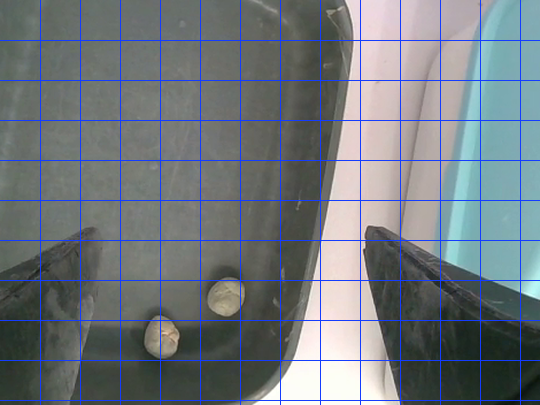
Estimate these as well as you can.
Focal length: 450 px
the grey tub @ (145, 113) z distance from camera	35 centimetres.
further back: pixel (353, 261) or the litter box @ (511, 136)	Pixel (353, 261).
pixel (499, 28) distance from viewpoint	37 centimetres.
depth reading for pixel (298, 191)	38 centimetres.
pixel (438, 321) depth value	10 centimetres.
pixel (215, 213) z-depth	38 centimetres.
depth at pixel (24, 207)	32 centimetres.
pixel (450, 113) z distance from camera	38 centimetres.
